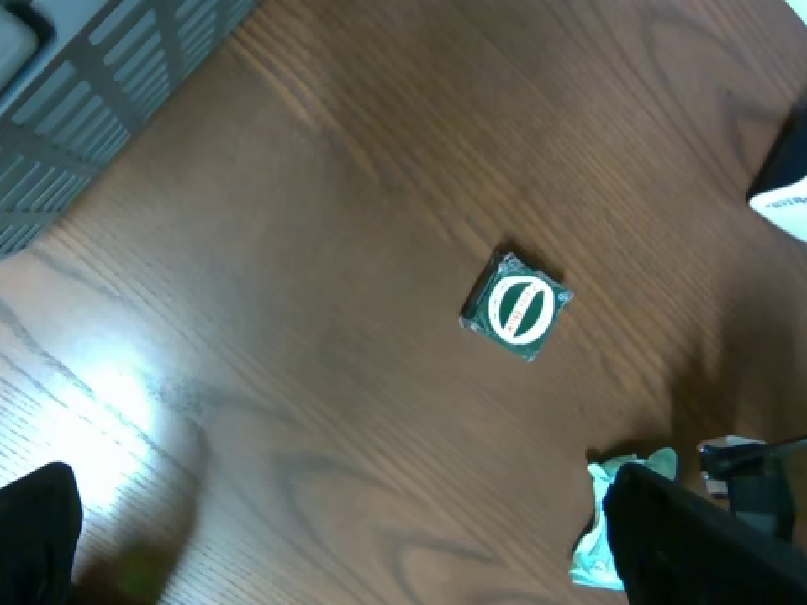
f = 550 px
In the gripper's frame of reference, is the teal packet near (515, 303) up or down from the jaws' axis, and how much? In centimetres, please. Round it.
11 cm down
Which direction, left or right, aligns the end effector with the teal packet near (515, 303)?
right
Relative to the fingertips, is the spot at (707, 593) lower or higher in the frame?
lower
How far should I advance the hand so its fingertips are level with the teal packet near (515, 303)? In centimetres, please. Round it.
around 30 cm
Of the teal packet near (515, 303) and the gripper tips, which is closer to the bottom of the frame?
the gripper tips
